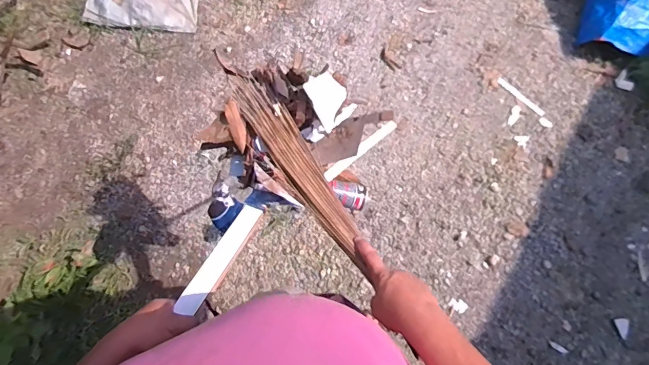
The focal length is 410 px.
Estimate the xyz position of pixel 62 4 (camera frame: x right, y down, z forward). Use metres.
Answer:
(-1.308, -0.886, 2.032)

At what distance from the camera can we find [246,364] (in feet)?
1.004

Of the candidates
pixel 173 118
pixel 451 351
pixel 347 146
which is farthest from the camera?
pixel 173 118

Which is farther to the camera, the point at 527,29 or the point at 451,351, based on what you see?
the point at 527,29

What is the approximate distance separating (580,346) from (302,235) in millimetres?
1029

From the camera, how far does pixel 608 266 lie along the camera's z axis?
4.913 ft

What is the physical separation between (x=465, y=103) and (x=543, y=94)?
35.2 centimetres

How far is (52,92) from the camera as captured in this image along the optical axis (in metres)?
1.856

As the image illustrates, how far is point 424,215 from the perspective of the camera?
155.6cm

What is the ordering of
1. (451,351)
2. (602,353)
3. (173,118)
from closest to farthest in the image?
(451,351), (602,353), (173,118)

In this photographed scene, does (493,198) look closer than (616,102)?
Yes

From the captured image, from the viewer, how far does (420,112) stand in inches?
67.68

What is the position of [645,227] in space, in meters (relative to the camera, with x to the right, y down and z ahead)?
(1.228, 0.172, 1.560)

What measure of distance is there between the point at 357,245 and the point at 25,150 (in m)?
1.809

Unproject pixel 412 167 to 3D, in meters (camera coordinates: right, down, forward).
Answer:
(0.352, -0.061, 1.633)

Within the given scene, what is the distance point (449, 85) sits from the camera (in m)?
1.761

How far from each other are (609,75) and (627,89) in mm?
98

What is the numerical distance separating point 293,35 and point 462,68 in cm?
76.6

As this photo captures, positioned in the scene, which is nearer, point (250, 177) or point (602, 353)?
point (250, 177)

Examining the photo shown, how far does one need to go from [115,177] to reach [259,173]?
125.6 cm

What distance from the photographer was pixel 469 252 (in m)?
1.501

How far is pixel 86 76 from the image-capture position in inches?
74.11

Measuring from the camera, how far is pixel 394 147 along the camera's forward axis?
1.658 m
